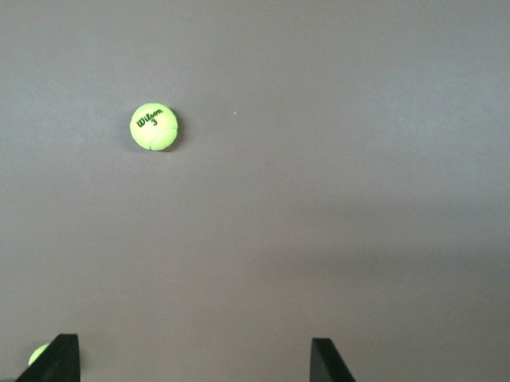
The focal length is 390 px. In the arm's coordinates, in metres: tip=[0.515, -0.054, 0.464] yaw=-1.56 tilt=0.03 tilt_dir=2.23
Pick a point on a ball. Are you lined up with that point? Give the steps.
Ball: pixel (154, 126)
Where the gripper would land: (220, 219)
Offset right in the image ≈ -0.088 m
Offset up in the image ≈ 0.142 m
Image right, in the arm's axes = (cos(yaw), sin(yaw)) = (cos(-1.56), sin(-1.56)) = (0.011, -1.000)
Image up, in the arm's axes = (-sin(yaw), cos(yaw)) = (1.000, 0.011)
Move = offset right · image right + offset up · image up = -0.088 · (0.011, -1.000) + 0.142 · (1.000, 0.011) = (0.141, 0.090) m
Target = tip + move = (0.515, -0.054) + (0.141, 0.090) = (0.656, 0.036) m
Distance to move = √(0.141² + 0.090²) = 0.167 m
Lined up (within 0.02 m)? 0.167 ≥ 0.02, so no
